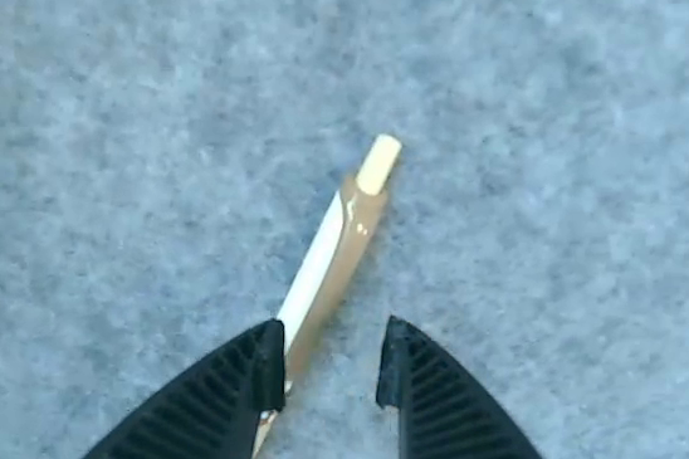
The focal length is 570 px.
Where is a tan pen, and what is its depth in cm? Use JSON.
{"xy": [342, 243], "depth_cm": 12.9}
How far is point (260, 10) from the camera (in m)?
0.114
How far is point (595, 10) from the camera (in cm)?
11.4
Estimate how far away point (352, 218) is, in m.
0.129
